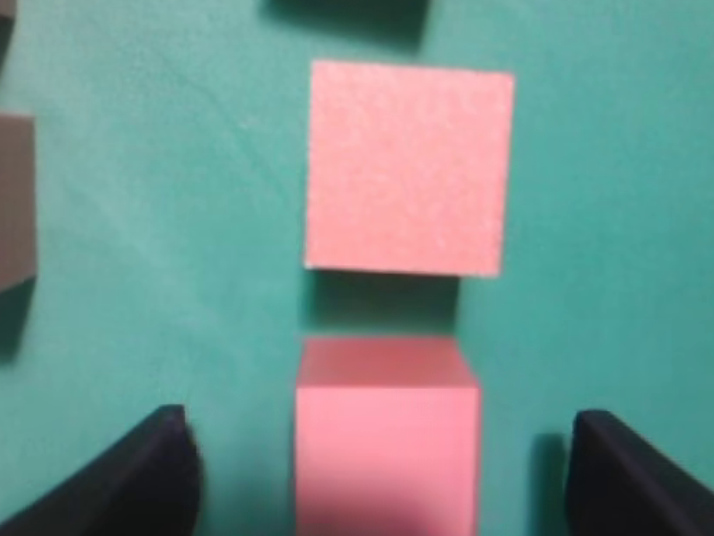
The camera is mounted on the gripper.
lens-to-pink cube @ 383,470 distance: 0.109 m
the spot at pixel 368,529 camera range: 0.111 m
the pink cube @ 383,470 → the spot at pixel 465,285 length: 0.041 m
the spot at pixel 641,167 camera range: 0.131 m
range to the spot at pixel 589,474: 0.107 m
